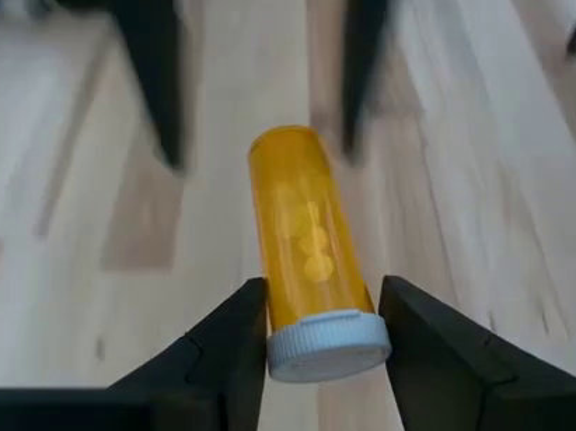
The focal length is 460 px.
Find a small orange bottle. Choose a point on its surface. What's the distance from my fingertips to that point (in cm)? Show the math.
Where the fingertips would meet: at (324, 298), depth ≈ 10.9 cm
Small orange bottle: at (327, 343), depth ≈ 8.7 cm
Forward = object depth − fingertip depth = 8.7 − 10.9 = -2.2 cm
Right of the fingertips ≈ -0.2 cm
Down from the fingertips ≈ 0.5 cm
Total distance = √(forward² + right² + down²) = √((-2.2)² + (-0.2)² + 0.5²) = 2.3 cm
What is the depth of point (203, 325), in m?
0.08
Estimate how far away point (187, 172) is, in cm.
31.8
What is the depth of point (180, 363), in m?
0.07
